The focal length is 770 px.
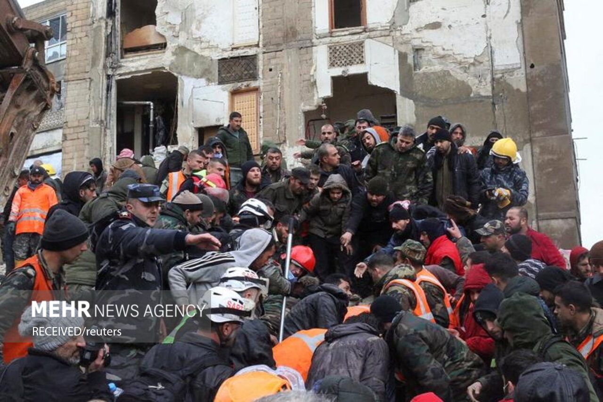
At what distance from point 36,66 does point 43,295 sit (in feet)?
12.6

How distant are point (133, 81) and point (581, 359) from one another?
71.4ft

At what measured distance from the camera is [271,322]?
23.1ft

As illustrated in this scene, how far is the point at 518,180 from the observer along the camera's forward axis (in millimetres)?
11586

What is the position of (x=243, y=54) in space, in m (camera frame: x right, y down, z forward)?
(-1.75, -4.44, 23.30)

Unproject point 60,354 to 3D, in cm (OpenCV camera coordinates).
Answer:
(-145, 92, 461)

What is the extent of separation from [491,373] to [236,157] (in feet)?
30.2

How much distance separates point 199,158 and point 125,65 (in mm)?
14229

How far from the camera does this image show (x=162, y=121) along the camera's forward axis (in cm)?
2555

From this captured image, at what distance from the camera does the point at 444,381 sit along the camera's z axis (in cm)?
534

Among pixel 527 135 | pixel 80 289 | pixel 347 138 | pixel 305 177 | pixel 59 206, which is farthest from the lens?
pixel 527 135

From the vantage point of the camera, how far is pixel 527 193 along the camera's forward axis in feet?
38.2

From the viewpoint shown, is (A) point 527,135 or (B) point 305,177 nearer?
(B) point 305,177

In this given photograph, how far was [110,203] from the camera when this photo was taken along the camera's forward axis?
792 centimetres

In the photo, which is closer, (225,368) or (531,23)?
(225,368)

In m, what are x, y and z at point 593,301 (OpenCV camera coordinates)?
(2.35, 0.81, 6.16)

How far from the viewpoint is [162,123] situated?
83.2 feet

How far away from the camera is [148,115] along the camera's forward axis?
85.5 feet

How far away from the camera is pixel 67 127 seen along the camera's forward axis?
2436cm

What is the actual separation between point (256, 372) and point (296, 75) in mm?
18512

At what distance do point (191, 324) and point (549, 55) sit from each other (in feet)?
56.7

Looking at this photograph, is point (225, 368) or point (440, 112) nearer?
point (225, 368)

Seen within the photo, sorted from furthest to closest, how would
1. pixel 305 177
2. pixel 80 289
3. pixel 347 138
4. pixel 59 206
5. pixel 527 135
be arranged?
1. pixel 527 135
2. pixel 347 138
3. pixel 305 177
4. pixel 59 206
5. pixel 80 289
